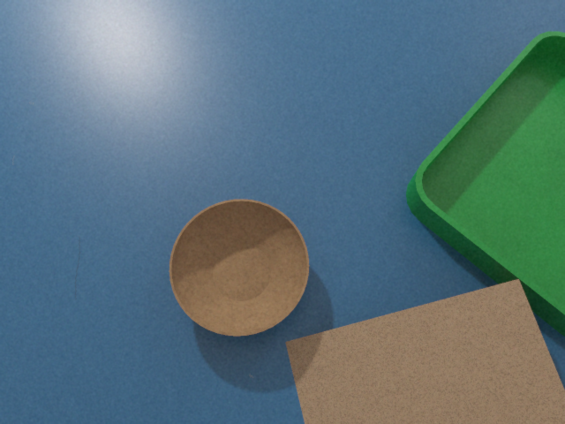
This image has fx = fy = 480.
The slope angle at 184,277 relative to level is 45 deg.
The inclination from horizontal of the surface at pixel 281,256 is 33 deg.
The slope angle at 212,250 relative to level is 30 deg.
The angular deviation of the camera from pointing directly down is 20 deg.
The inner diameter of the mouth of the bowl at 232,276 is 0.10 metres.
